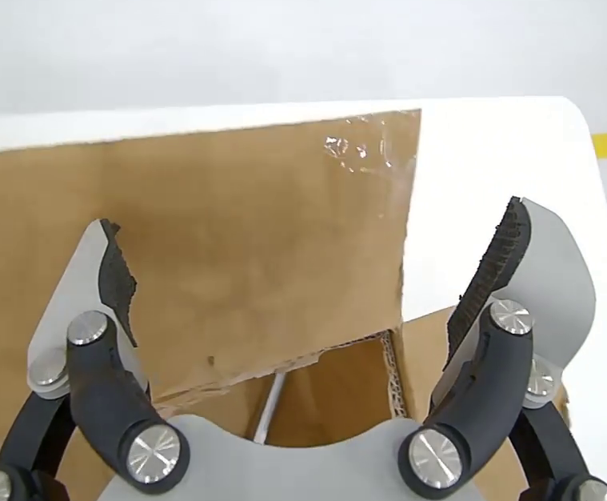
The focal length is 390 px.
Q: what's the real distance pixel (286,92) to pixel (425,294)
Options: 69.9 inches | 31.9 inches
A: 31.9 inches
Q: what's the real distance pixel (441,287) to pixel (412,52)
Options: 39.9 inches | 6.3 inches | 21.6 inches | 11.7 inches
A: 39.9 inches
Q: what's the real distance pixel (361,40) to pixel (63,66)
Options: 69.0 inches | 32.0 inches | 14.9 inches
A: 32.0 inches
Q: How much distance separates the camera from pixel (415,88)?
Options: 66.8 inches | 44.8 inches
A: 44.8 inches
Q: Taking 30 inches as the threshold, is pixel (441,287) beyond it from the camera?
Options: Yes | No
A: No
Q: Say the depth of pixel (412,52).
Options: 24.3 inches | 83.6 inches | 45.0 inches
A: 45.0 inches
